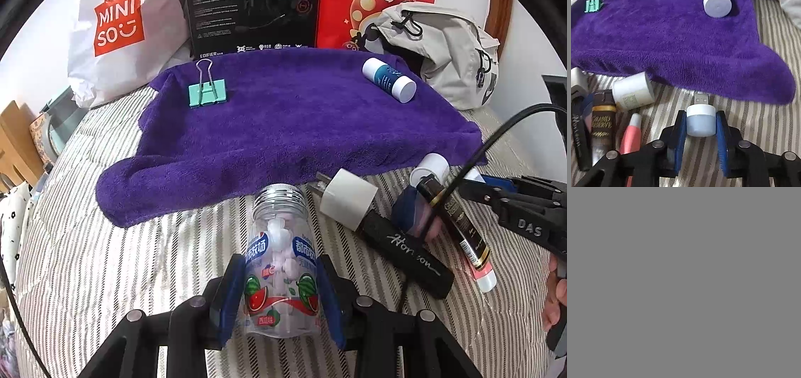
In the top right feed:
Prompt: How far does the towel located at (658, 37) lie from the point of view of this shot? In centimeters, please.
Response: Looks like 17.4 cm.

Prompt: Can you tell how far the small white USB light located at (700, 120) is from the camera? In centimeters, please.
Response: That's 11.0 cm.

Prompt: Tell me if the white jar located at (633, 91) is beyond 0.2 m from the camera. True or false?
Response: False.

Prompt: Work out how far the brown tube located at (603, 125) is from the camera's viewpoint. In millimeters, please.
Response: Close to 106 mm.

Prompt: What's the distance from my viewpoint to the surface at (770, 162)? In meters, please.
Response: That's 0.064 m.

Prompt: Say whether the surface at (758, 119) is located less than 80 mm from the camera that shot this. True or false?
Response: False.

